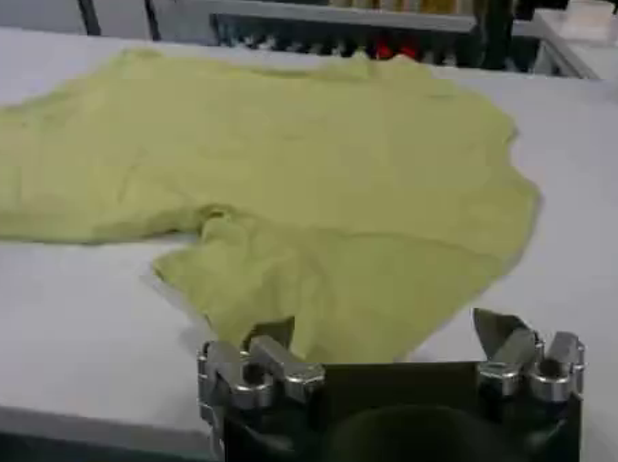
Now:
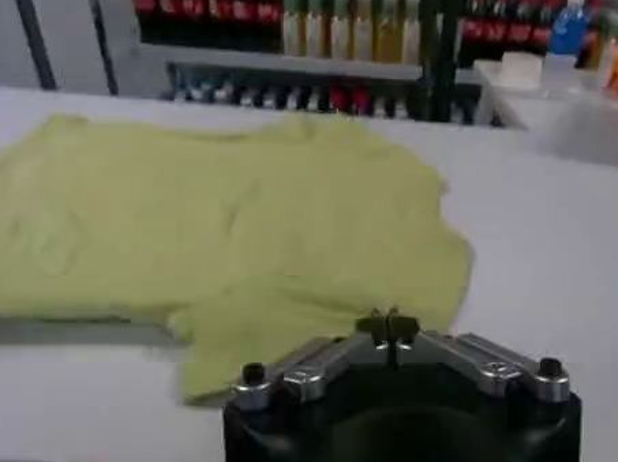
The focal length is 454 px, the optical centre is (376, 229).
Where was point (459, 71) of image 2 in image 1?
[516, 22]
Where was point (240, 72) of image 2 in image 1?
[283, 25]
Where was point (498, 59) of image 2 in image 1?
[562, 7]
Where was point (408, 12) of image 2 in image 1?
out of view
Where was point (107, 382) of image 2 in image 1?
[141, 326]
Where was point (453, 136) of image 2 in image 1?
[518, 84]
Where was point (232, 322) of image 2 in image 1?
[277, 268]
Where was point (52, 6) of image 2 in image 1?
out of view
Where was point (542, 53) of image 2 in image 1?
out of view
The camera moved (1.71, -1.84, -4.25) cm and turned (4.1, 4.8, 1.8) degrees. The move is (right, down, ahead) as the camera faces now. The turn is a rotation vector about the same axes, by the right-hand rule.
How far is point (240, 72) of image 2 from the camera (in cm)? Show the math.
Same point in image 1: (283, 25)
Lens distortion: small
Corrected for the turn = (283, 25) rotated by (-4.1, -4.8, -1.8) degrees = (240, 63)
Disparity in y = 63 - 72 = -9 px, too small to triangulate
Estimated depth ≈ 159.1 cm
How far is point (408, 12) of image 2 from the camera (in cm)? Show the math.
Same point in image 1: out of view, so can't triangulate
Estimated depth ≈ 133.4 cm
